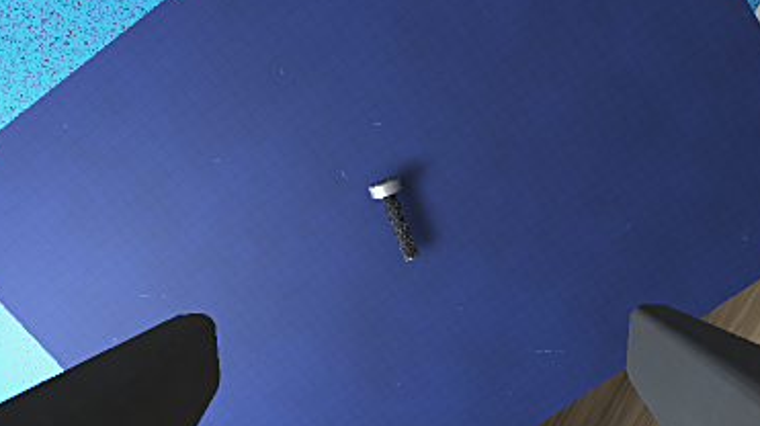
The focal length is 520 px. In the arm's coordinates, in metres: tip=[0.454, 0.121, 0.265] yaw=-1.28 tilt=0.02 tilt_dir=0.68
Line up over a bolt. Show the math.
Bolt: pixel (396, 214)
Where the gripper would land: (416, 172)
Gap right in the image ~ -0.016 m
Gap up in the image ~ -0.028 m
Image right, in the arm's axes = (cos(yaw), sin(yaw)) = (cos(-1.28), sin(-1.28)) = (0.287, -0.958)
Image up, in the arm's axes = (-sin(yaw), cos(yaw)) = (0.958, 0.287)
Move = gap right * image right + gap up * image up = -0.016 * (0.287, -0.958) + (-0.028) * (0.958, 0.287) = (-0.031, 0.007) m
Target = tip + move = (0.454, 0.121) + (-0.031, 0.007) = (0.423, 0.128) m
Distance to move = sqrt((-0.031)**2 + 0.007**2) = 0.032 m
Lined up to begin with (within 0.02 m)? 0.032 >= 0.02, so no
